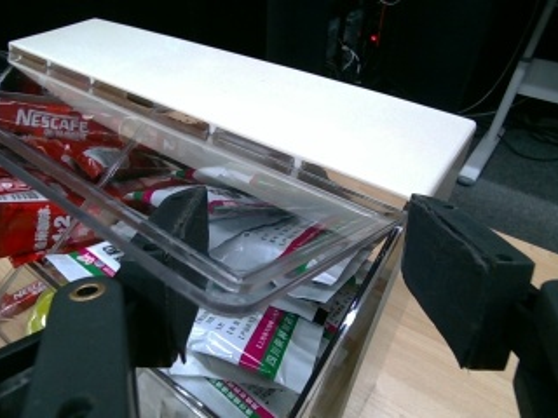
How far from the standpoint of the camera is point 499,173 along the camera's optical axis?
1.587 metres

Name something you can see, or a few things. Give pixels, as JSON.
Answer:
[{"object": "clear hinged lid", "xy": [168, 209]}]

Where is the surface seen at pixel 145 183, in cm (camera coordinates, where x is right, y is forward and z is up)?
(-6.6, 18.5, 1.2)

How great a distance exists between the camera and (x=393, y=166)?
13.3cm

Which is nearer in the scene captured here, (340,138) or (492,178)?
(340,138)

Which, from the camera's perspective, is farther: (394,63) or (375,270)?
(394,63)

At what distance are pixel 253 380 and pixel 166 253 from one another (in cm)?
8.5

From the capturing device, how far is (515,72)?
1.506m

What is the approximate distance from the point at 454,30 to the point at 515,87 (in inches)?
13.84

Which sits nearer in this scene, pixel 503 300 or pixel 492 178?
pixel 503 300

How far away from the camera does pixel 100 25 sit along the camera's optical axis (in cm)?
25.5

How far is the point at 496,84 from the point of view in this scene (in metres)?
1.745

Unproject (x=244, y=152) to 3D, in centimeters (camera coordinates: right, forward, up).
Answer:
(-1.4, 15.7, 2.3)

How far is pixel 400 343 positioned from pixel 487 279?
1.022 ft

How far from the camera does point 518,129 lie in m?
1.823

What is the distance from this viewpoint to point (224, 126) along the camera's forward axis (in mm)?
156

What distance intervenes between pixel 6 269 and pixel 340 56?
66.18 inches

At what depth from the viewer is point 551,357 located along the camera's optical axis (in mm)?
60
